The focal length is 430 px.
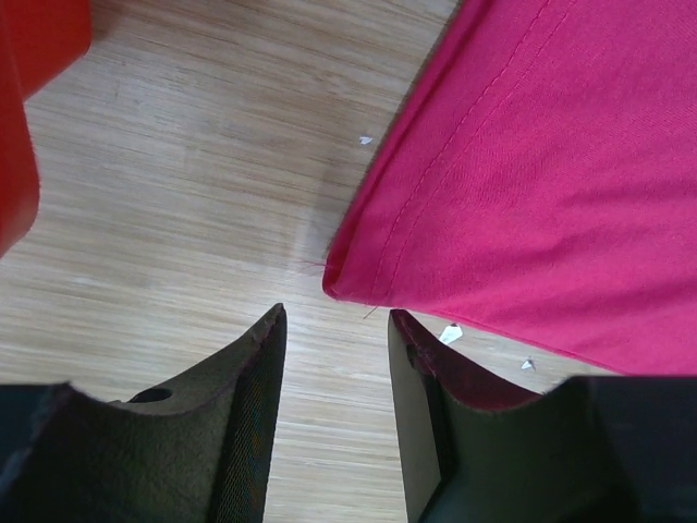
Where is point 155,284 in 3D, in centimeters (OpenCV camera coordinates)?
(-7.4, 0.8, 16.3)

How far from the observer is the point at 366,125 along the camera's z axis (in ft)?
0.420

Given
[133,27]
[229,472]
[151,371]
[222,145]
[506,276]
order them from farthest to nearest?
[151,371] → [506,276] → [222,145] → [133,27] → [229,472]

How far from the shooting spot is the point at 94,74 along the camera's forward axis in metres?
0.116

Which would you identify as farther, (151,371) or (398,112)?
(151,371)

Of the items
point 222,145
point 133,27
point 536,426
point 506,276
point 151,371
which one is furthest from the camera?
point 151,371

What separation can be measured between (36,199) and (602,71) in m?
0.139

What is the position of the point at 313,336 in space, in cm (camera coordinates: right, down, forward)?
(-1.6, 3.1, 18.5)

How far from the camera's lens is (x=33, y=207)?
6.4 centimetres

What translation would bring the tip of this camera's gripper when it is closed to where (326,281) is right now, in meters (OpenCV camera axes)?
(-0.005, -0.012, 0.006)

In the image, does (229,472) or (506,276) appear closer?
(229,472)

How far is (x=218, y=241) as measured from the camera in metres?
0.152

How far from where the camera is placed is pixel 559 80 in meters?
0.120

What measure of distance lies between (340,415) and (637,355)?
5.75 inches

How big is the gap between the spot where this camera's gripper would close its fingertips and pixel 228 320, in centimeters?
5.5

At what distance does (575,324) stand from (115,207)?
18.4cm

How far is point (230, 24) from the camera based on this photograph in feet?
0.360

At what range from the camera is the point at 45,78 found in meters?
0.090

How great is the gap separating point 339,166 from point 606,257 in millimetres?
107

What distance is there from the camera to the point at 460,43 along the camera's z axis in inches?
4.46

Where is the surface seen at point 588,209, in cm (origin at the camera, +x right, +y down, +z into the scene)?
(8.3, -1.9, 14.6)

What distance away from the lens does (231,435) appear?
0.073m

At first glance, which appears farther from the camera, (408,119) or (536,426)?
(408,119)

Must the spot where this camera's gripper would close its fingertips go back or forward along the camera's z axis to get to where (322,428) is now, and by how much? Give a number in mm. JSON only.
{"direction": "forward", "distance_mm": 82}

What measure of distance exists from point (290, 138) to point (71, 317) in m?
0.120

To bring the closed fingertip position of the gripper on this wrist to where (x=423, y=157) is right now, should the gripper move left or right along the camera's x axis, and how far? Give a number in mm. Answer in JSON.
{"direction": "right", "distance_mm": 26}

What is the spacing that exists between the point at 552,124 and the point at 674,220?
0.215 ft
